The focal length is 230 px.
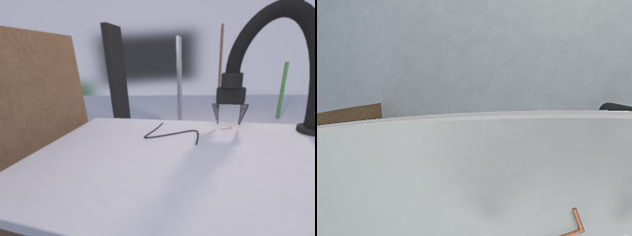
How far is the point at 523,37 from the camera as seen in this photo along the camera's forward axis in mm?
865

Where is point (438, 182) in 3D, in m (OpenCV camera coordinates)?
(-0.023, 0.039, 0.142)

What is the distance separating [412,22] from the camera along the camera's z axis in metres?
0.978

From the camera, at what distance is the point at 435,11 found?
94.6 cm

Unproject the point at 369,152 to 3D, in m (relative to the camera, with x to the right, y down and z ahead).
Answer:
(-0.075, 0.022, 0.153)

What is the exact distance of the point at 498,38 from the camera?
891 mm

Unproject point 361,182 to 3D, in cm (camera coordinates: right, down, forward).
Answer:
(-8.8, 4.4, 16.0)

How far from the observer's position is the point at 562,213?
12.4 centimetres

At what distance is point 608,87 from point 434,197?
86.9 centimetres

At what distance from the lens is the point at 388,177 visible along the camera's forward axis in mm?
152

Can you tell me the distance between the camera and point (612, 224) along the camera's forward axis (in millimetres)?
116

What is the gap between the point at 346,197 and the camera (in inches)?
6.59

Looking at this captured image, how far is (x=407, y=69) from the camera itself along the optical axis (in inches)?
39.66
